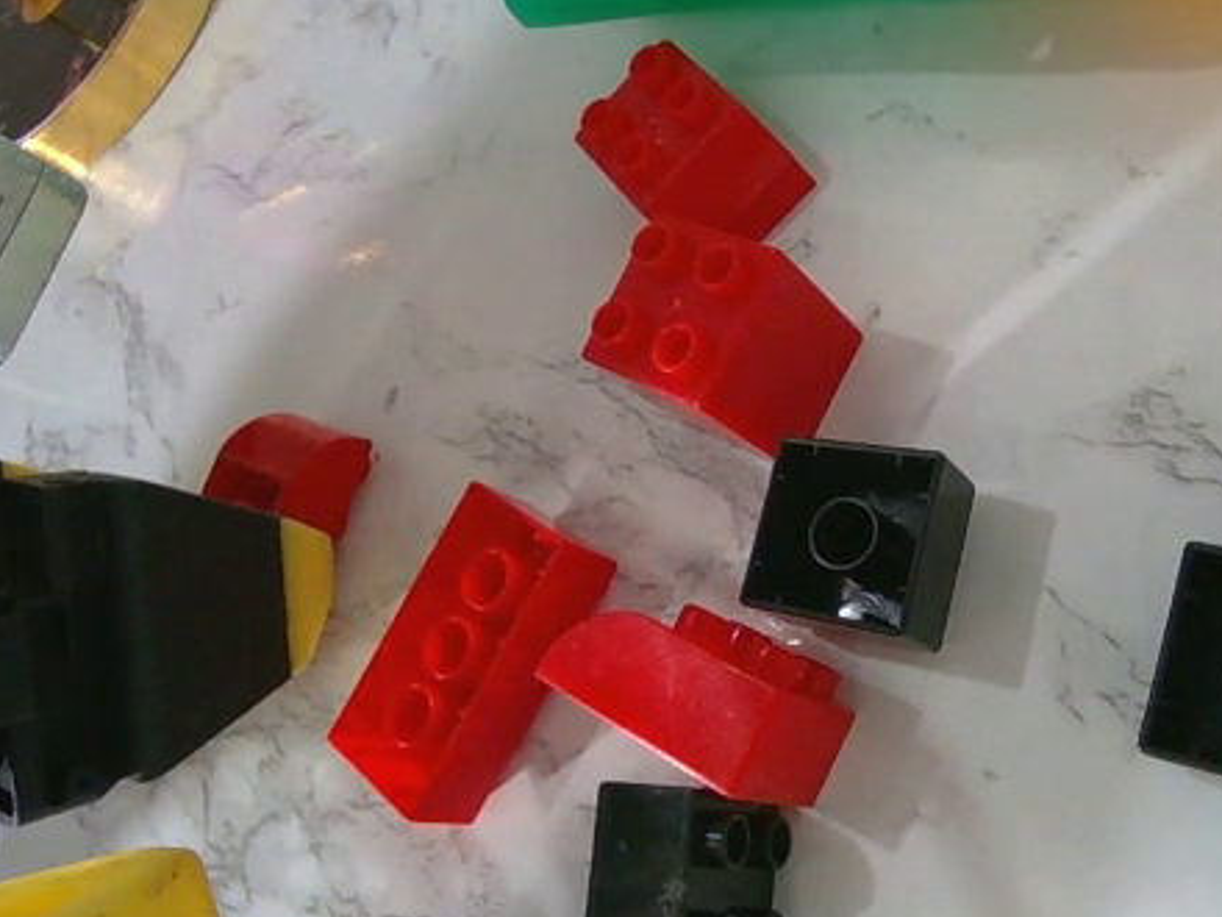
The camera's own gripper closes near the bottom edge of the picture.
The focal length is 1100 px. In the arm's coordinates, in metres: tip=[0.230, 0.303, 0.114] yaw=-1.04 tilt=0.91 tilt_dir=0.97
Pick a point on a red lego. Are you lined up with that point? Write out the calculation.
Red lego: pixel (445, 704)
Spot straight below the gripper: (1055, 915)
Error right in the picture ≈ -0.114 m
Error up in the picture ≈ 0.039 m
Picture right, in the arm's axes = (cos(yaw), sin(yaw)) = (cos(-1.04), sin(-1.04)) = (0.506, -0.862)
Picture up, in the arm's axes = (-sin(yaw), cos(yaw)) = (0.862, 0.506)
Move = error right · picture right + error up · picture up = -0.114 · (0.506, -0.862) + 0.039 · (0.862, 0.506) = (-0.024, 0.118) m
Goal = tip + move = (0.230, 0.303) + (-0.024, 0.118) = (0.206, 0.421) m
Length of the move = √((-0.024)² + 0.118²) = 0.120 m
Lined up (within 0.02 m)? 0.120 ≥ 0.02, so no
